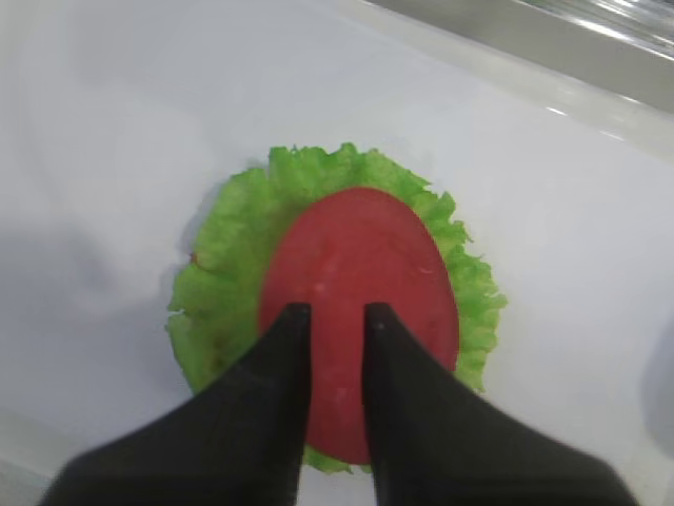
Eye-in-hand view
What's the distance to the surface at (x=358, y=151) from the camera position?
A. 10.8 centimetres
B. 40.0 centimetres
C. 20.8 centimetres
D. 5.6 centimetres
C
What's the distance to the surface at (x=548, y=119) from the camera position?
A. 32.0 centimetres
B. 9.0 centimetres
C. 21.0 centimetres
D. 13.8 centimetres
C
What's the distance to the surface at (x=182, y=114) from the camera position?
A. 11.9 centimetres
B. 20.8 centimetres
B
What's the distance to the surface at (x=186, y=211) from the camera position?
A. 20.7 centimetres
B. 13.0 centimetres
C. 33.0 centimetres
A
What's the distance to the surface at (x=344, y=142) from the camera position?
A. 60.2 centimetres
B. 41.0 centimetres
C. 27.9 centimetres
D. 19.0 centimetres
D
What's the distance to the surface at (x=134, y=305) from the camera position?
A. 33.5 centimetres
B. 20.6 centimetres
B
